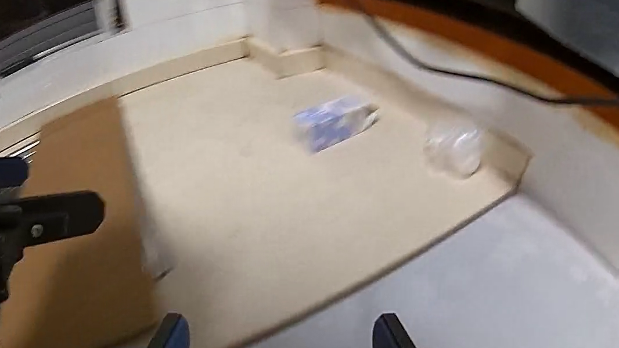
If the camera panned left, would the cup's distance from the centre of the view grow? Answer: Yes.
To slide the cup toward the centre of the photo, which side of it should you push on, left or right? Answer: Right.
